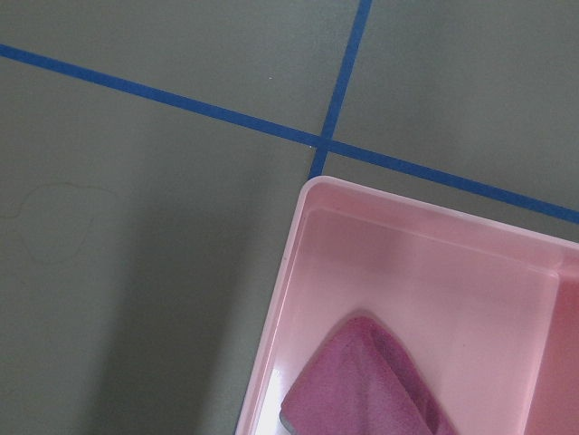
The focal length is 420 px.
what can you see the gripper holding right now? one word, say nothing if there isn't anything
nothing
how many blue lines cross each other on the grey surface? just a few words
two blue lines
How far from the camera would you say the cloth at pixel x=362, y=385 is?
about 0.326 m
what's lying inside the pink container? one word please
cloth
